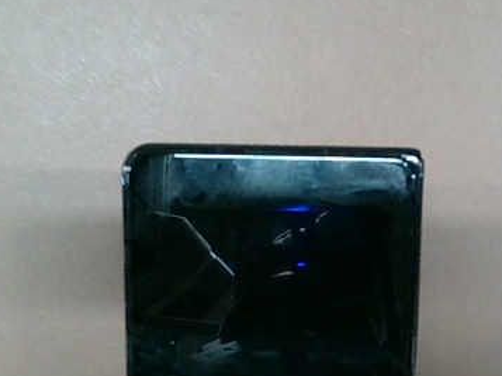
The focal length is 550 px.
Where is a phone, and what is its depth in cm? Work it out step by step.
Location: (274, 257)
Edge pixels: (128, 359), (412, 363)
Span in the image = sqrt((412 - 128)^2 + (363 - 359)^2) = 284 px
Actual span ≈ 7.1 cm
Distance from the camera = focal length * actual span / span in the image = 550 * 7.1 / 284 = 13.8 cm
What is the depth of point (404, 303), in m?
0.132
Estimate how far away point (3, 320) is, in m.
0.177
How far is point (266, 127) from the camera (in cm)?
18.1
